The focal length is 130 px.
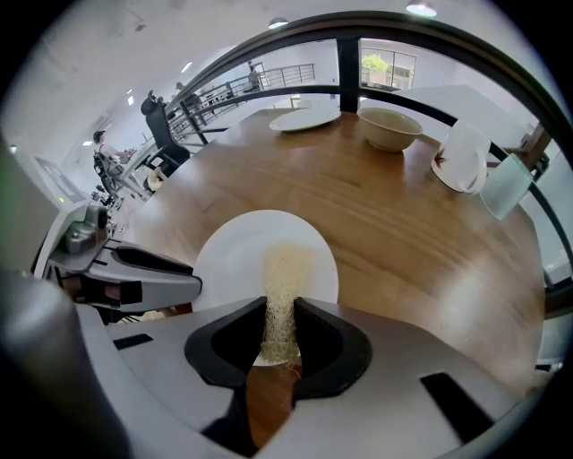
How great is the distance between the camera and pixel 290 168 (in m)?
0.20

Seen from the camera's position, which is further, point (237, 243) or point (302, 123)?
point (302, 123)

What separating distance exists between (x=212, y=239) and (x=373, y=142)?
11.22 inches

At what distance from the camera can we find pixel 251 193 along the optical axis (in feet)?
0.63

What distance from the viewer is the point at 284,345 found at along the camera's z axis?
0.08 meters

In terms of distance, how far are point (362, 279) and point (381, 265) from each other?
24 millimetres

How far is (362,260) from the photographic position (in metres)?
0.12

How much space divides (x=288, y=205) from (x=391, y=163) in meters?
0.18

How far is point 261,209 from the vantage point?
174 mm

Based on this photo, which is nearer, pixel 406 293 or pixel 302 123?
pixel 406 293

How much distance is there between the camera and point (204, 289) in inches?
5.01

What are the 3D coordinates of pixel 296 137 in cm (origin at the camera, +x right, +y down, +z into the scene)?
(2.2, -19.1, 24.7)

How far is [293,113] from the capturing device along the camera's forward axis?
290mm

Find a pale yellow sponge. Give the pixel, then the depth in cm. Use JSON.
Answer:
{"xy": [282, 297], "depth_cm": 9.5}

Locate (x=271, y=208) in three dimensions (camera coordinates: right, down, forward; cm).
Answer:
(-1.8, -2.8, 17.1)

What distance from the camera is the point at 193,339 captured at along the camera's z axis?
3.9cm

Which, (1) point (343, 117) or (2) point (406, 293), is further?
(1) point (343, 117)

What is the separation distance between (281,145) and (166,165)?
1.34 meters
